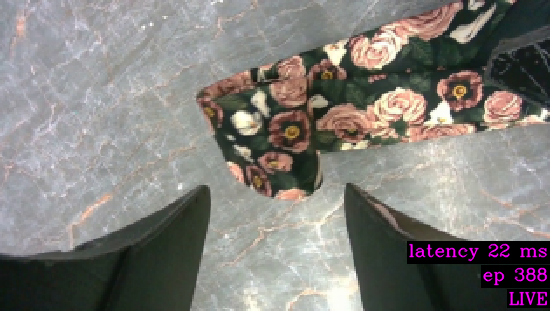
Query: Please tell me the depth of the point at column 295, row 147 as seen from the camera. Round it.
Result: 0.14 m
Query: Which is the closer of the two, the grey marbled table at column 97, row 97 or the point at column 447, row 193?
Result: The point at column 447, row 193
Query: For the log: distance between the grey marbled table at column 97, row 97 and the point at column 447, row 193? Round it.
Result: 0.29 m
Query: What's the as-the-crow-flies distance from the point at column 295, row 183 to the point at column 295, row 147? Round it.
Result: 0.02 m
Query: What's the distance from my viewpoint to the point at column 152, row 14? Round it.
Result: 0.21 m
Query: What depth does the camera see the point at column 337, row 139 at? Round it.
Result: 0.19 m
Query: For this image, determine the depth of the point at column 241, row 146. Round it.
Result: 0.15 m
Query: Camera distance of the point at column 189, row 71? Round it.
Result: 0.21 m
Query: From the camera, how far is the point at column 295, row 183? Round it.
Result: 0.15 m
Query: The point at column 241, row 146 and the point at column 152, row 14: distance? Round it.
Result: 0.14 m
